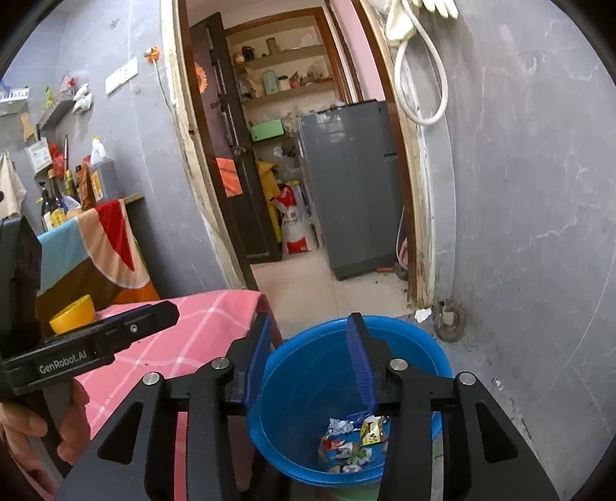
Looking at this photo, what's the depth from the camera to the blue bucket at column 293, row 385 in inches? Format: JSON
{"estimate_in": 13.9}
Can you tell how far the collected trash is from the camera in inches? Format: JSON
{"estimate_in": 14.4}
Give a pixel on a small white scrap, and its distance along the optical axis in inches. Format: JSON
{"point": [422, 314], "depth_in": 33.0}
